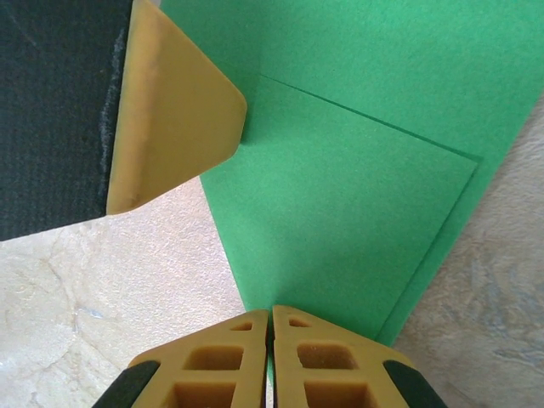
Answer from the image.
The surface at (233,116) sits 3.1 inches from the camera.
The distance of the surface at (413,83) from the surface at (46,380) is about 8.9 inches.
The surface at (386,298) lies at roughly 3.0 inches from the camera.
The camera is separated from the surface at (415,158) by 2.7 inches.
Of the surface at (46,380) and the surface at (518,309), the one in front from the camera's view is the surface at (518,309).
